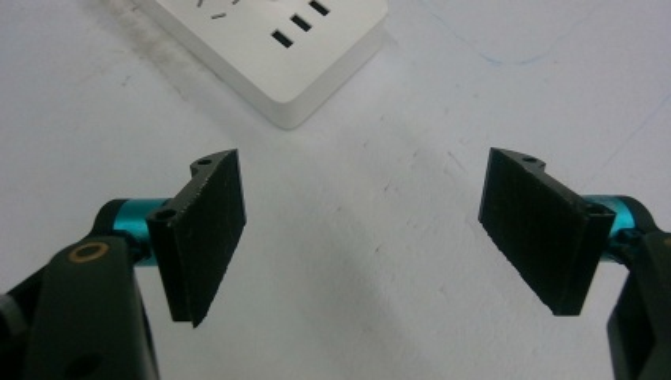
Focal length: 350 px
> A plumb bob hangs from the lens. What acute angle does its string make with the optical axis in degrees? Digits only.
16
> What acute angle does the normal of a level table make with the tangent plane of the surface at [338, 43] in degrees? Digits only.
89
